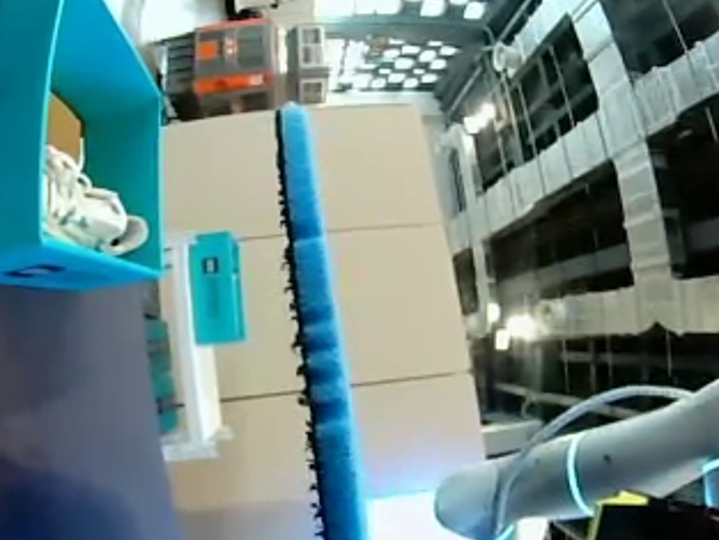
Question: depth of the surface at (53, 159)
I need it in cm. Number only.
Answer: 42.8

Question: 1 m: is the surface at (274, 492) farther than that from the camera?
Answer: Yes

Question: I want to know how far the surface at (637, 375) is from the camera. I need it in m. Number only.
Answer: 4.532

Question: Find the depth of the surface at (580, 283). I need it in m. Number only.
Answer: 5.373

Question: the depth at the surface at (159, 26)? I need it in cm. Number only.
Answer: 388.8

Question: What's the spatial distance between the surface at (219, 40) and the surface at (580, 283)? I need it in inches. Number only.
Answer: 182.8

